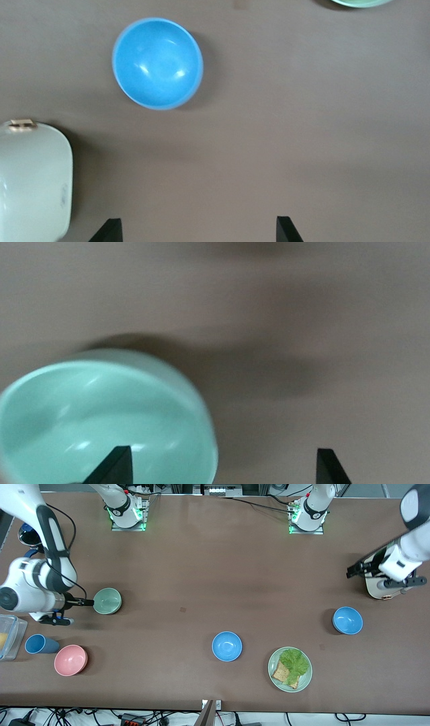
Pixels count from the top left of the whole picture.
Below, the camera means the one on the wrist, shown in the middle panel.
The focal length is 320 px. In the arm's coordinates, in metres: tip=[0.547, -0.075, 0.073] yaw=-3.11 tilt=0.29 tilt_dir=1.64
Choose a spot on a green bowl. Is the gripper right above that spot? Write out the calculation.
Green bowl: at (99, 433)
Where the gripper would land: (231, 378)
Offset right in the image ~ -0.100 m
Offset up in the image ~ -0.036 m
Image right, in the arm's axes = (cos(yaw), sin(yaw)) = (cos(-3.11), sin(-3.11)) = (-1.000, -0.032)
Image up, in the arm's axes = (-sin(yaw), cos(yaw)) = (0.032, -1.000)
Move = offset right * image right + offset up * image up = -0.100 * (-1.000, -0.032) + (-0.036) * (0.032, -1.000) = (0.099, 0.039) m
New position = tip + move = (0.547, -0.075) + (0.099, 0.039) = (0.646, -0.036) m
Distance to move = sqrt(0.099**2 + 0.039**2) = 0.106 m
Lined up (within 0.02 m)? 0.106 >= 0.02, so no
